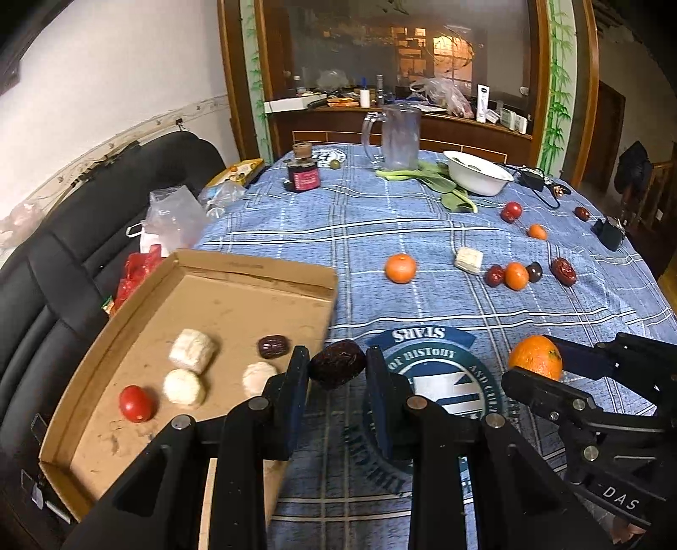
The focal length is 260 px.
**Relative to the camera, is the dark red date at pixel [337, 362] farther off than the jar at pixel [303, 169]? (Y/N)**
N.

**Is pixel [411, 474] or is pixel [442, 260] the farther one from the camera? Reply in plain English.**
It's pixel [442, 260].

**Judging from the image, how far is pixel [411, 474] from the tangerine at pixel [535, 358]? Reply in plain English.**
Best guess: 11.4 cm.

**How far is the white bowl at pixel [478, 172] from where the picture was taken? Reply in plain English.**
38.0 cm, roughly.

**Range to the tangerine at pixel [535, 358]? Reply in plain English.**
Looks like 10.3 cm.

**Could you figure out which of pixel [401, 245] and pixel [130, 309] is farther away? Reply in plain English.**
Pixel [401, 245] is deeper.

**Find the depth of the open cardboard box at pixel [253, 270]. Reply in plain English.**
It's about 26.1 cm away.

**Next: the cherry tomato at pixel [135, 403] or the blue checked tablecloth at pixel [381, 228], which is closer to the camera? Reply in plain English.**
That would be the cherry tomato.

